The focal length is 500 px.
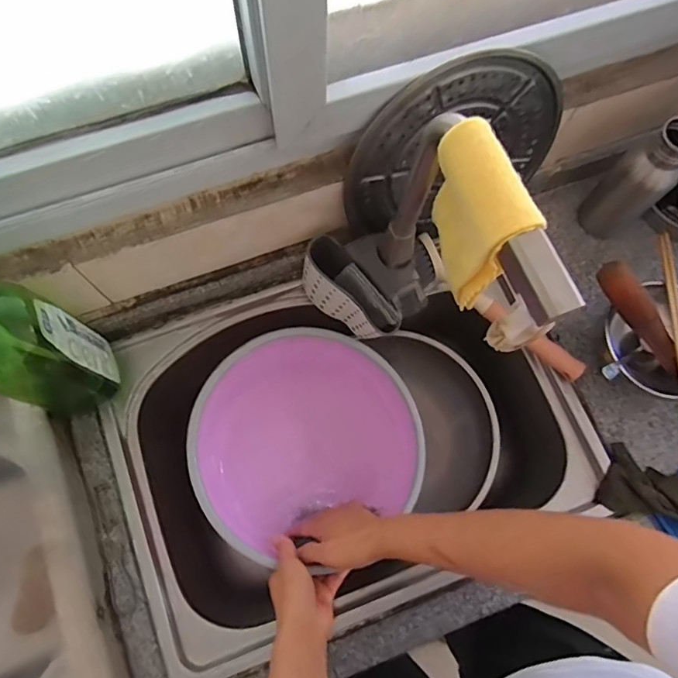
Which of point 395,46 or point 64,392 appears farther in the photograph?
point 64,392

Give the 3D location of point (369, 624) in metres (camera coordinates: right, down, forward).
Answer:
(0.036, 0.331, 0.571)

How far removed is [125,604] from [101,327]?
1.087ft

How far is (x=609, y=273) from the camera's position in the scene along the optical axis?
23.64 inches

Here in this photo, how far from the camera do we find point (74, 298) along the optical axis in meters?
0.597

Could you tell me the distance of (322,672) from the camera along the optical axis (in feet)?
1.525

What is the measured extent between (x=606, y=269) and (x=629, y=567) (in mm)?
371

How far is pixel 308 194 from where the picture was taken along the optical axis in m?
0.598

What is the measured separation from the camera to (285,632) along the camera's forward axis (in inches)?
18.72

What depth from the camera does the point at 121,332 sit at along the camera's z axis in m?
0.637

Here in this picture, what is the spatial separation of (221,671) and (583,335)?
620 millimetres

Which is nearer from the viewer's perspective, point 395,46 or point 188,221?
point 395,46

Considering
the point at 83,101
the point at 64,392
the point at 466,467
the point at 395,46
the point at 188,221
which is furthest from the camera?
the point at 466,467

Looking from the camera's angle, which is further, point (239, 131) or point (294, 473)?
point (294, 473)

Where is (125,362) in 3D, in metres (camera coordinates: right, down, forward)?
(-0.279, 0.031, 0.649)

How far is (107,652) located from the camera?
51.1 centimetres

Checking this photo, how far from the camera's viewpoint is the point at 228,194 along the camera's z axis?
54.4cm

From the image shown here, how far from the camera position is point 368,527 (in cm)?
52.0

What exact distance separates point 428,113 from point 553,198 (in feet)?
1.035

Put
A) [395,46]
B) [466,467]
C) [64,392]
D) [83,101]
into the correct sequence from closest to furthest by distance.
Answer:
[83,101] → [395,46] → [64,392] → [466,467]

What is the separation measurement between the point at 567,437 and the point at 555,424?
2.4cm

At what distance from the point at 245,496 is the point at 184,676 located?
20.5cm

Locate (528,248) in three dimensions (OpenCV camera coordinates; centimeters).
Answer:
(12.7, -6.0, 34.0)
